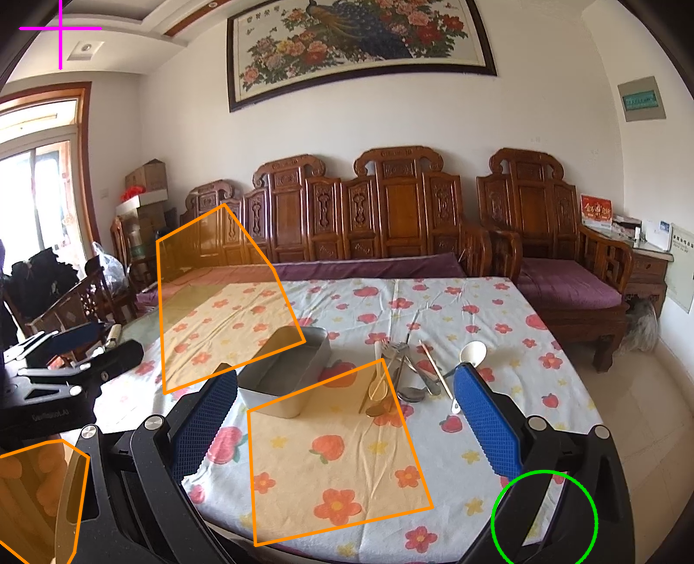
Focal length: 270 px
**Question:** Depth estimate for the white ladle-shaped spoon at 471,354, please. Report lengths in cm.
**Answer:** About 48.1 centimeters.

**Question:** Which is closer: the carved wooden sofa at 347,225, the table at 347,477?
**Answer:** The table.

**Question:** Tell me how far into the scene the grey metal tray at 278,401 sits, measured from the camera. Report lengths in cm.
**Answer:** About 38.2 centimeters.

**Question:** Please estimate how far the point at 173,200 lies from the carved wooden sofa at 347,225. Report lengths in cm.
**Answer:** About 161.2 centimeters.

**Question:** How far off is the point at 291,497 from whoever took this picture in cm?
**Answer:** About 26.6 centimeters.

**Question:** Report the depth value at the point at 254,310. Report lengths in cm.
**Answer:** About 79.6 centimeters.

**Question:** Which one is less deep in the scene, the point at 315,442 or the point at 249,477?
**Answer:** The point at 249,477.

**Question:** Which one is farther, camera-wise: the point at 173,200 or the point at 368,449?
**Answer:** The point at 173,200.

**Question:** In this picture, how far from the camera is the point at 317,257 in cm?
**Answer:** About 162.0 centimeters.

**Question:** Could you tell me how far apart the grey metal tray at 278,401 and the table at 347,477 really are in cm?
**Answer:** About 15.9 centimeters.

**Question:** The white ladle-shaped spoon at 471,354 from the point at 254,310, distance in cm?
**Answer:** About 62.4 centimeters.

